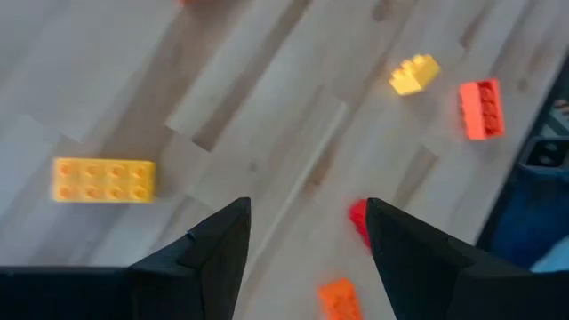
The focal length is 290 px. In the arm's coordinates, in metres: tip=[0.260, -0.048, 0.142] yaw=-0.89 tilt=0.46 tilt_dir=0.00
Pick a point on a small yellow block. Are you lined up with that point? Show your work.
Small yellow block: at (413, 73)
Spot straight below the gripper: (246, 184)
Gap right in the image: about 0.156 m
Gap up in the image: about 0.105 m
Image right, in the arm's axes = (cos(yaw), sin(yaw)) = (cos(-0.89), sin(-0.89)) = (0.629, -0.777)
Image up, in the arm's axes = (-sin(yaw), cos(yaw)) = (0.777, 0.629)
Move = gap right * image right + gap up * image up = 0.156 * (0.629, -0.777) + 0.105 * (0.777, 0.629) = (0.180, -0.055) m
Goal = tip + move = (0.260, -0.048) + (0.180, -0.055) = (0.440, -0.103) m
Distance to move = sqrt(0.180^2 + (-0.055)^2) = 0.188 m
Lined up (within 0.02 m)? 0.188 >= 0.02, so no
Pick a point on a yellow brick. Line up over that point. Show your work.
Yellow brick: at (105, 180)
Spot straight below the gripper: (246, 184)
Gap right in the image: about -0.107 m
Gap up in the image: about 0.007 m
Image right, in the arm's axes = (cos(yaw), sin(yaw)) = (cos(-0.89), sin(-0.89)) = (0.629, -0.777)
Image up, in the arm's axes = (-sin(yaw), cos(yaw)) = (0.777, 0.629)
Move = gap right * image right + gap up * image up = -0.107 * (0.629, -0.777) + 0.007 * (0.777, 0.629) = (-0.062, 0.088) m
Goal = tip + move = (0.260, -0.048) + (-0.062, 0.088) = (0.198, 0.040) m
Distance to move = sqrt((-0.062)^2 + 0.088^2) = 0.108 m
Already lined up (within 0.02 m)? 0.108 >= 0.02, so no
